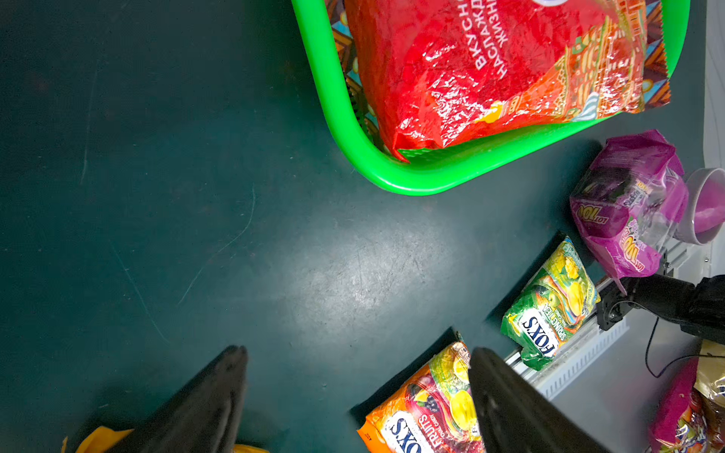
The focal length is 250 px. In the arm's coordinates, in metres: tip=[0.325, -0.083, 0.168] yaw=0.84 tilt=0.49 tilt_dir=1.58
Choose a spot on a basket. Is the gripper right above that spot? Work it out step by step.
Basket: at (441, 168)
Going straight down, the gripper lands at: (298, 253)
Offset right in the image ≈ 0.083 m
Offset up in the image ≈ 0.071 m
Image right, in the arm's axes = (cos(yaw), sin(yaw)) = (cos(0.84), sin(0.84)) = (0.667, 0.745)
Image up, in the arm's axes = (-sin(yaw), cos(yaw)) = (-0.745, 0.667)
Move = offset right × image right + offset up × image up = 0.083 × (0.667, 0.745) + 0.071 × (-0.745, 0.667) = (0.002, 0.109) m
Goal = tip + move = (0.325, -0.083) + (0.002, 0.109) = (0.327, 0.026) m
Length of the move = √(0.002² + 0.109²) = 0.109 m
Lined up (within 0.02 m)? 0.109 ≥ 0.02, so no
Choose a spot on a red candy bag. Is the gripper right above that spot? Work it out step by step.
Red candy bag: at (472, 70)
Going straight down, the gripper lands at: (298, 253)
Offset right in the image ≈ 0.096 m
Offset up in the image ≈ 0.126 m
Image right, in the arm's axes = (cos(yaw), sin(yaw)) = (cos(0.84), sin(0.84)) = (0.667, 0.745)
Image up, in the arm's axes = (-sin(yaw), cos(yaw)) = (-0.745, 0.667)
Move = offset right × image right + offset up × image up = 0.096 × (0.667, 0.745) + 0.126 × (-0.745, 0.667) = (-0.030, 0.156) m
Goal = tip + move = (0.325, -0.083) + (-0.030, 0.156) = (0.295, 0.073) m
Length of the move = √((-0.030)² + 0.156²) = 0.159 m
Lined up (within 0.02 m)? 0.159 ≥ 0.02, so no
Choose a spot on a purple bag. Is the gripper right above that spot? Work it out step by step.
Purple bag: at (628, 200)
Going straight down, the gripper lands at: (298, 253)
Offset right in the image ≈ 0.394 m
Offset up in the image ≈ 0.038 m
Image right, in the arm's axes = (cos(yaw), sin(yaw)) = (cos(0.84), sin(0.84)) = (0.667, 0.745)
Image up, in the arm's axes = (-sin(yaw), cos(yaw)) = (-0.745, 0.667)
Move = offset right × image right + offset up × image up = 0.394 × (0.667, 0.745) + 0.038 × (-0.745, 0.667) = (0.234, 0.319) m
Goal = tip + move = (0.325, -0.083) + (0.234, 0.319) = (0.559, 0.236) m
Length of the move = √(0.234² + 0.319²) = 0.396 m
Lined up (within 0.02 m)? 0.396 ≥ 0.02, so no
